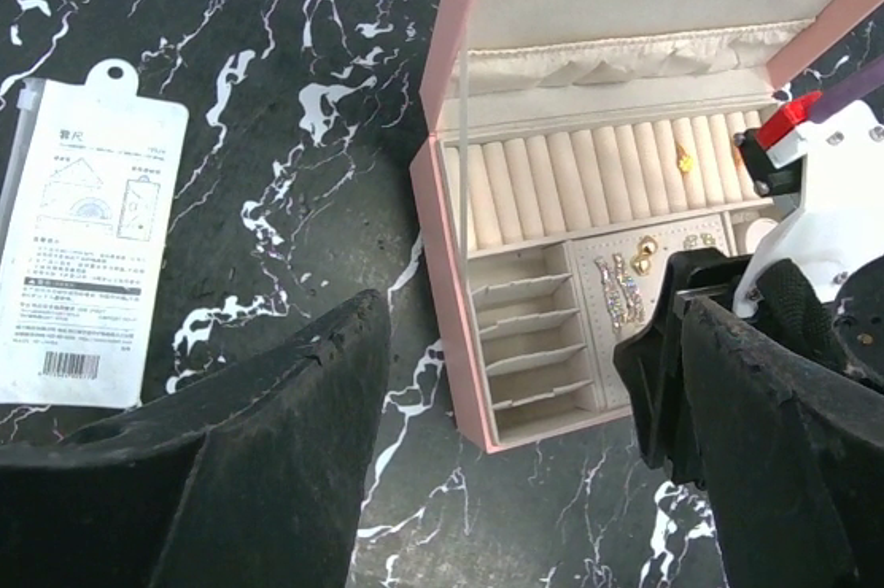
Left or right of the gripper: the box at x=433, y=240?

left

Along the gripper's forward direction, how far do the fingertips have left to the box at x=433, y=240?

17.0 centimetres

